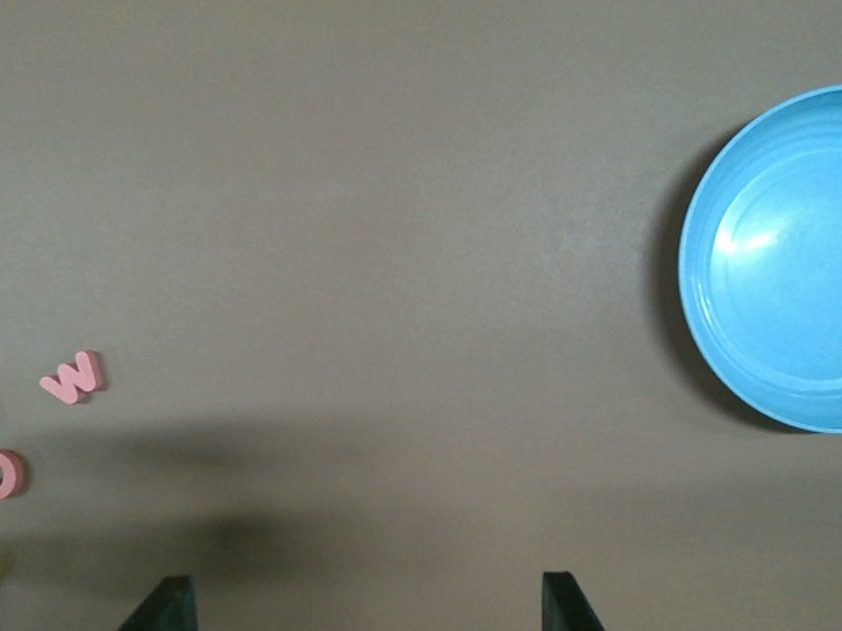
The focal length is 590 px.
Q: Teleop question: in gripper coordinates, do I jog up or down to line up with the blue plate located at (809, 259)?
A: Up.
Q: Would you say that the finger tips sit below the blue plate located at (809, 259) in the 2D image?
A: Yes.
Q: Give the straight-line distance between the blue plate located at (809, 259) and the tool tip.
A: 13.4in.
